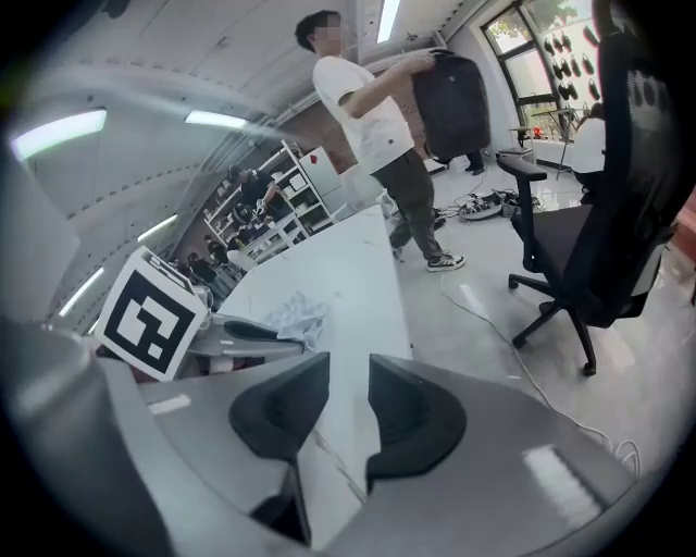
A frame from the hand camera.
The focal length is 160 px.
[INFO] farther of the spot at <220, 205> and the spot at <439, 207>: the spot at <220, 205>
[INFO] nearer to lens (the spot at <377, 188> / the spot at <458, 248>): the spot at <458, 248>
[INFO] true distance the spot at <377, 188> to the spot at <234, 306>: 1.49 m
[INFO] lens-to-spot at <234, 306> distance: 0.49 m
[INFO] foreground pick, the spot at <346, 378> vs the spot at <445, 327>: the spot at <346, 378>
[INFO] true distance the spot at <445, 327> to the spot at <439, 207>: 1.68 m
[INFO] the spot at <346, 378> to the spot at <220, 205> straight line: 4.82 m
